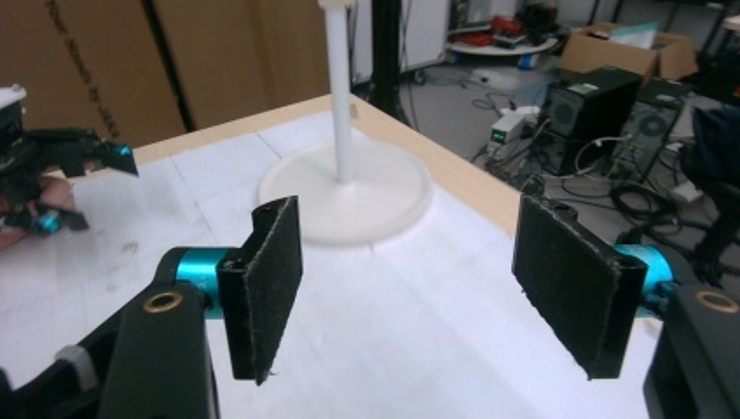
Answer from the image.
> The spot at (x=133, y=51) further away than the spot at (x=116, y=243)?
Yes
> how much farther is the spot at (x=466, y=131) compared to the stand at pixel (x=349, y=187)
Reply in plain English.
The spot at (x=466, y=131) is farther by 5.0 feet.
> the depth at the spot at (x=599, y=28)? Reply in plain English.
The camera is 7.8 feet from the spot at (x=599, y=28).
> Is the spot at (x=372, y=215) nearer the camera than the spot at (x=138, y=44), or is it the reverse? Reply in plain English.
The spot at (x=372, y=215) is closer.
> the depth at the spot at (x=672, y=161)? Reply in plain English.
Approximately 5.3 feet.
